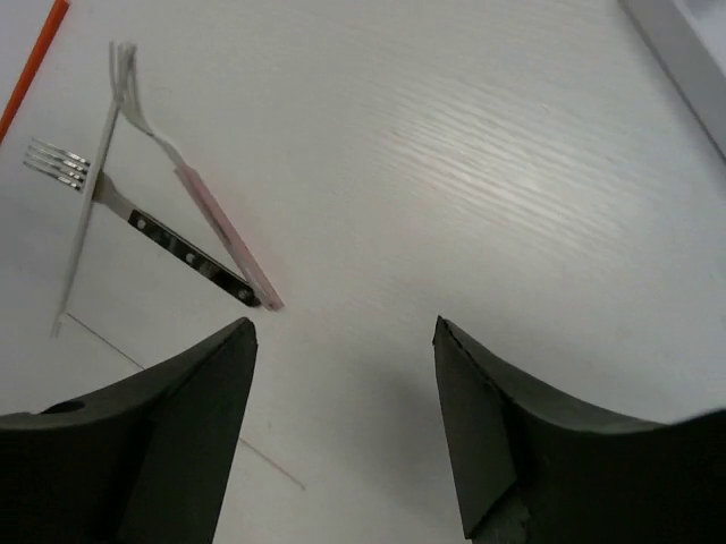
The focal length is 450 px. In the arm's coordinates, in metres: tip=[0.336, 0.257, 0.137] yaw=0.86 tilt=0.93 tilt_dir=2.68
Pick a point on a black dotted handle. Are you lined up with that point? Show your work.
Black dotted handle: pixel (187, 258)
Going straight down, the gripper lands at: (417, 307)
Gap right in the image ≈ -0.162 m
Gap up in the image ≈ 0.031 m
Image right, in the arm's axes = (cos(yaw), sin(yaw)) = (cos(0.86), sin(0.86)) = (0.652, 0.758)
Image up, in the arm's axes = (-sin(yaw), cos(yaw)) = (-0.758, 0.652)
Move = gap right · image right + gap up · image up = -0.162 · (0.652, 0.758) + 0.031 · (-0.758, 0.652) = (-0.129, -0.103) m
New position = tip + move = (0.336, 0.257) + (-0.129, -0.103) = (0.207, 0.154) m
Length of the move = √((-0.129)² + (-0.103)²) = 0.165 m
Lined up (within 0.02 m)? 0.165 ≥ 0.02, so no
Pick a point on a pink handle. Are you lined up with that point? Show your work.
Pink handle: pixel (217, 221)
Going straight down, the gripper lands at: (417, 307)
Gap right in the image ≈ -0.139 m
Gap up in the image ≈ 0.056 m
Image right, in the arm's axes = (cos(yaw), sin(yaw)) = (cos(0.86), sin(0.86)) = (0.652, 0.758)
Image up, in the arm's axes = (-sin(yaw), cos(yaw)) = (-0.758, 0.652)
Move = gap right · image right + gap up · image up = -0.139 · (0.652, 0.758) + 0.056 · (-0.758, 0.652) = (-0.133, -0.069) m
New position = tip + move = (0.336, 0.257) + (-0.133, -0.069) = (0.203, 0.188) m
Length of the move = √((-0.133)² + (-0.069)²) = 0.150 m
Lined up (within 0.02 m)? 0.150 ≥ 0.02, so no
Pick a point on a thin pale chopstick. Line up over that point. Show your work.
Thin pale chopstick: pixel (87, 202)
Going straight down, the gripper lands at: (417, 307)
Gap right in the image ≈ -0.257 m
Gap up in the image ≈ 0.075 m
Image right, in the arm's axes = (cos(yaw), sin(yaw)) = (cos(0.86), sin(0.86)) = (0.652, 0.758)
Image up, in the arm's axes = (-sin(yaw), cos(yaw)) = (-0.758, 0.652)
Move = gap right · image right + gap up · image up = -0.257 · (0.652, 0.758) + 0.075 · (-0.758, 0.652) = (-0.224, -0.146) m
New position = tip + move = (0.336, 0.257) + (-0.224, -0.146) = (0.112, 0.111) m
Length of the move = √((-0.224)² + (-0.146)²) = 0.267 m
Lined up already (within 0.02 m)? 0.267 ≥ 0.02, so no
